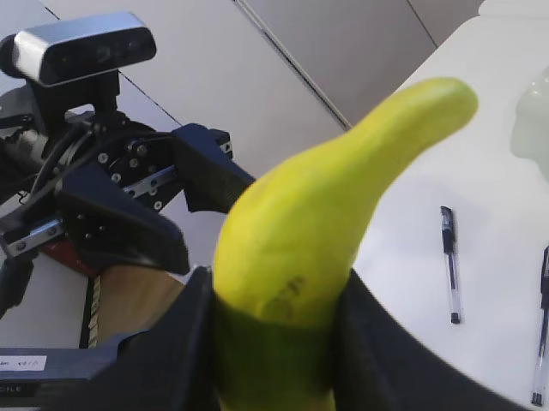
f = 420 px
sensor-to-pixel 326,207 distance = 8.6 cm
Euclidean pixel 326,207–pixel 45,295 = 285.5 cm
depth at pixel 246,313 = 8.5 cm
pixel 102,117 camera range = 26.1 cm
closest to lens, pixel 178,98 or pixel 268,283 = pixel 268,283
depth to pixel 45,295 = 251.0 cm
